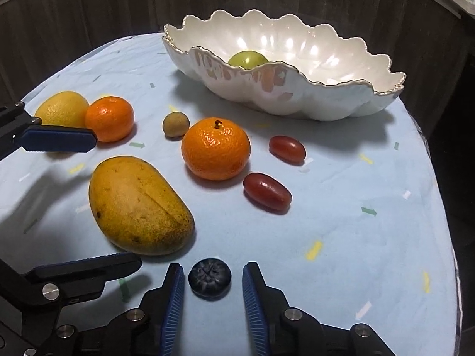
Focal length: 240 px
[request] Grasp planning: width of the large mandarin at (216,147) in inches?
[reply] 1.8 inches
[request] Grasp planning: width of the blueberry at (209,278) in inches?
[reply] 0.8 inches
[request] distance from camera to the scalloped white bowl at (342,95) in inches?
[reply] 5.6 inches
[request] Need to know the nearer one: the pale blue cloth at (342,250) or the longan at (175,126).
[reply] The pale blue cloth
